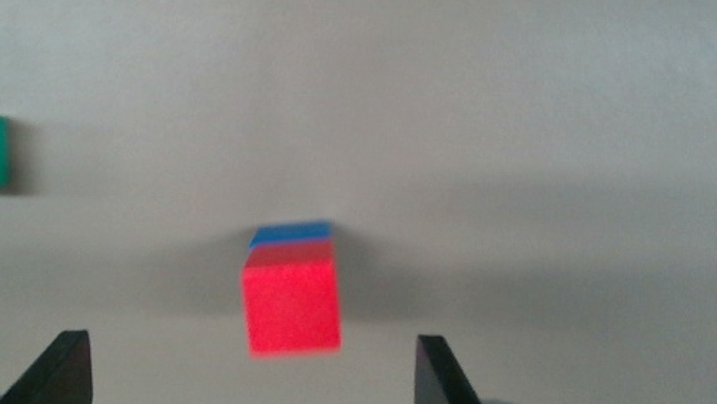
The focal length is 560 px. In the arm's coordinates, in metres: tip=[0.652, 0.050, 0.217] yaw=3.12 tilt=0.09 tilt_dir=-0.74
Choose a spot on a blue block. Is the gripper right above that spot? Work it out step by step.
Blue block: at (309, 229)
Going straight down, the gripper lands at: (299, 215)
Gap right in the image ≈ 0.007 m
Gap up in the image ≈ -0.007 m
Image right, in the arm's axes = (cos(yaw), sin(yaw)) = (cos(3.12), sin(3.12)) = (-1.000, 0.022)
Image up, in the arm's axes = (-sin(yaw), cos(yaw)) = (-0.022, -1.000)
Move = gap right × image right + gap up × image up = 0.007 × (-1.000, 0.022) + (-0.007) × (-0.022, -1.000) = (-0.007, 0.007) m
Goal = tip + move = (0.652, 0.050) + (-0.007, 0.007) = (0.645, 0.057) m
Length of the move = √((-0.007)² + 0.007²) = 0.010 m
Lined up (within 0.02 m)? 0.010 < 0.02, so yes
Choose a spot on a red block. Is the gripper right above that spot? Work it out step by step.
Red block: at (286, 277)
Going straight down, the gripper lands at: (299, 215)
Gap right in the image ≈ -0.002 m
Gap up in the image ≈ -0.016 m
Image right, in the arm's axes = (cos(yaw), sin(yaw)) = (cos(3.12), sin(3.12)) = (-1.000, 0.022)
Image up, in the arm's axes = (-sin(yaw), cos(yaw)) = (-0.022, -1.000)
Move = gap right × image right + gap up × image up = -0.002 × (-1.000, 0.022) + (-0.016) × (-0.022, -1.000) = (0.002, 0.016) m
Goal = tip + move = (0.652, 0.050) + (0.002, 0.016) = (0.654, 0.066) m
Length of the move = √(0.002² + 0.016²) = 0.016 m
Lined up (within 0.02 m)? 0.016 < 0.02, so yes
